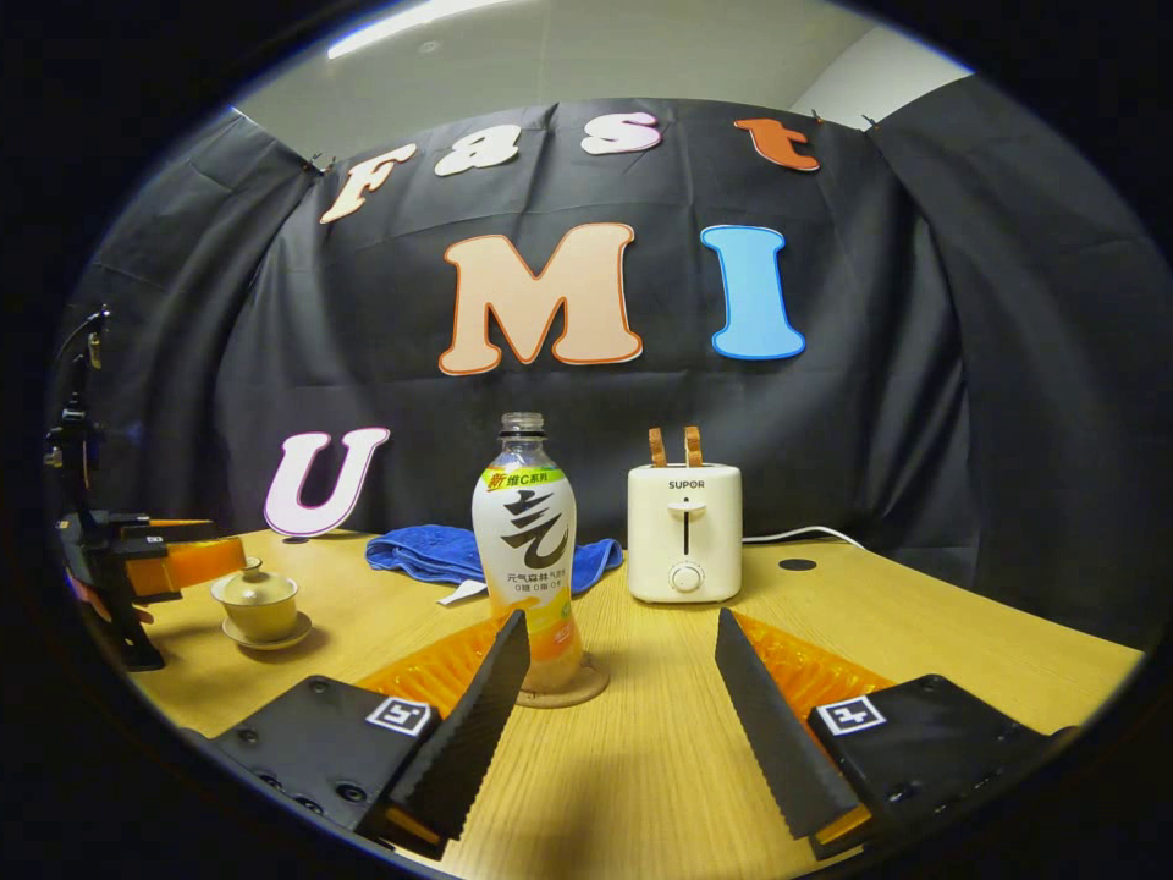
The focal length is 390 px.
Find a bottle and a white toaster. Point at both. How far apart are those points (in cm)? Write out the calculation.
Bottle: pixel (523, 496), depth ≈ 22.1 cm
White toaster: pixel (686, 499), depth ≈ 42.5 cm
Offset in the image plane ≈ 12.6 cm
Depth offset = 42.5 - 22.1 = 20.4 cm
Distance = √(offset in the image plane² + depth offset²) = √(12.6² + 20.4²) = 24.0 cm
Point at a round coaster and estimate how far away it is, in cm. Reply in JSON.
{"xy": [588, 682], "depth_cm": 25.4}
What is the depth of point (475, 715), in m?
0.074
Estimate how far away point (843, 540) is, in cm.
66.6
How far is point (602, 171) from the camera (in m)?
0.669
